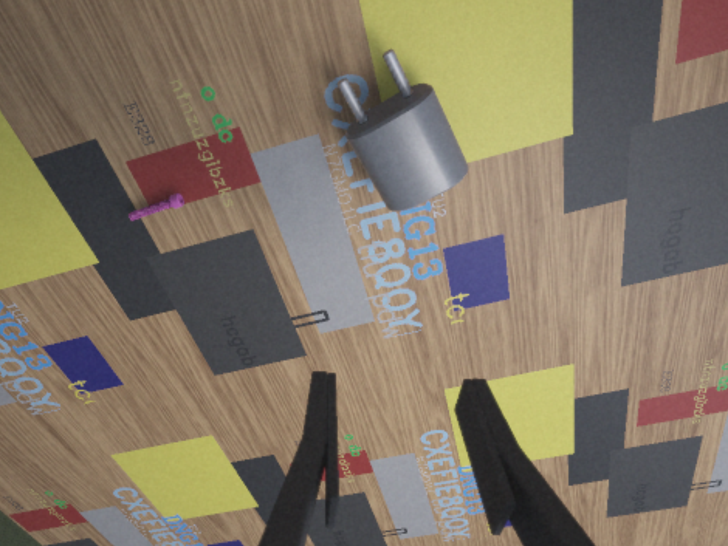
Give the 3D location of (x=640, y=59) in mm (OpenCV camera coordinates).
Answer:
(107, -84, 185)

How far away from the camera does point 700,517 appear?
382mm

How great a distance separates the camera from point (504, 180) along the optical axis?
208 millimetres

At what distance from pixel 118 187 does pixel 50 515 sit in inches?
11.56

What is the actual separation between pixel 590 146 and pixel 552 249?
2.04 inches

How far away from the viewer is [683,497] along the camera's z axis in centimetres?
36.5

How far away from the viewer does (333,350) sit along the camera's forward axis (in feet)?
0.846

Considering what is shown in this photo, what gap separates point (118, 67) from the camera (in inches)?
6.51

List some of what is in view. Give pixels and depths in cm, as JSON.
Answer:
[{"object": "bolt", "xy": [158, 208], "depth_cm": 19.5}, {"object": "plug", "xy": [405, 143], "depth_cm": 16.8}]

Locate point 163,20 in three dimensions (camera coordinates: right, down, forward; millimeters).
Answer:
(-75, -95, 159)

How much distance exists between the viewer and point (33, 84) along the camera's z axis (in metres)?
0.165

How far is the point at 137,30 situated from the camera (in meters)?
0.159

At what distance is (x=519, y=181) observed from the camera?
210 millimetres
